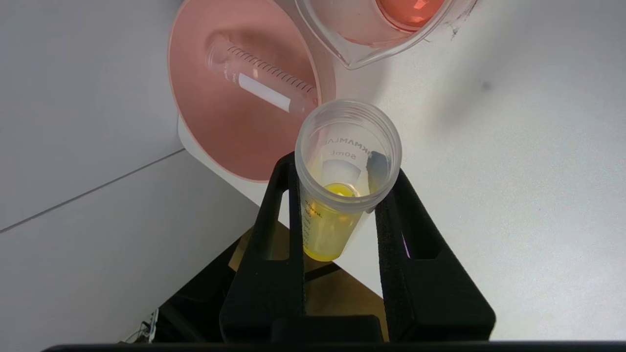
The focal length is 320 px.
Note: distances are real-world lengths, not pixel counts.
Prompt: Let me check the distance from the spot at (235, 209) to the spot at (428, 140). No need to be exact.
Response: The spot at (235, 209) and the spot at (428, 140) are 22 inches apart.

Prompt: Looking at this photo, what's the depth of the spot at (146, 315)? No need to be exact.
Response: The depth at the spot at (146, 315) is 25 inches.

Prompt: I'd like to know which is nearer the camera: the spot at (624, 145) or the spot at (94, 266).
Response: Of the spot at (624, 145) and the spot at (94, 266), the lower depth value goes to the spot at (624, 145).

